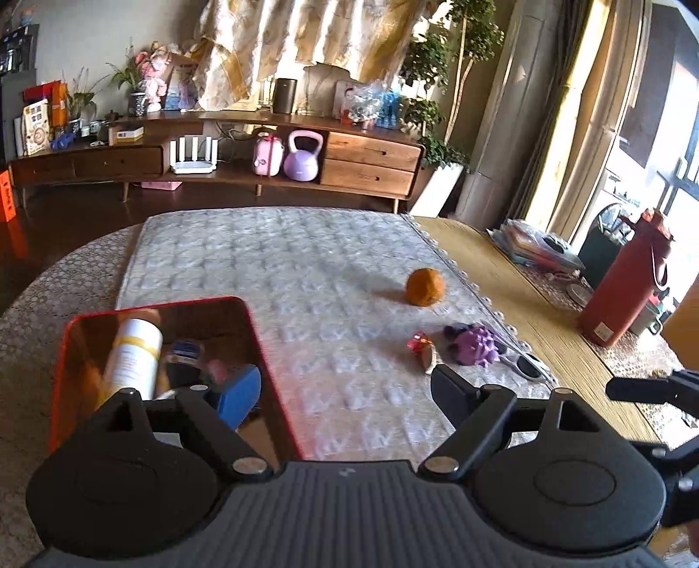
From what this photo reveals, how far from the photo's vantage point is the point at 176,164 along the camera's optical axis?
4.917 feet

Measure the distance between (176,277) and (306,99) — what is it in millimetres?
1664

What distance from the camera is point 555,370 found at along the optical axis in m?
0.392

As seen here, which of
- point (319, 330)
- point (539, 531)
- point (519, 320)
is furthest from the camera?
point (519, 320)

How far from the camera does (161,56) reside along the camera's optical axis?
1.206 meters

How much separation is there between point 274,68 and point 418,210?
3.828 ft

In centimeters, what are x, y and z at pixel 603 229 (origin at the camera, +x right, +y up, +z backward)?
(61.5, 14.7, -59.3)

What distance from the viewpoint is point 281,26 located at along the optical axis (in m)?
1.241

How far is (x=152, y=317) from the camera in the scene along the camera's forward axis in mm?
269

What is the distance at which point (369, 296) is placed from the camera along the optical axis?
0.445 m

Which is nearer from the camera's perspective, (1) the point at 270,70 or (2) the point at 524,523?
(2) the point at 524,523

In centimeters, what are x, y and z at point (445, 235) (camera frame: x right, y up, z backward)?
(21.0, 11.7, -66.3)

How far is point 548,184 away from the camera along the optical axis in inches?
58.72

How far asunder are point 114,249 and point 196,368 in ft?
0.987

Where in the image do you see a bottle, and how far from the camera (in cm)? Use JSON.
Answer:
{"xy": [133, 354], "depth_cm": 22.9}

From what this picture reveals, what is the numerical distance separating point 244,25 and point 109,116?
0.901 meters

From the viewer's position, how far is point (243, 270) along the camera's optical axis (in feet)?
1.425

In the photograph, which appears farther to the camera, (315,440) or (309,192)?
(309,192)
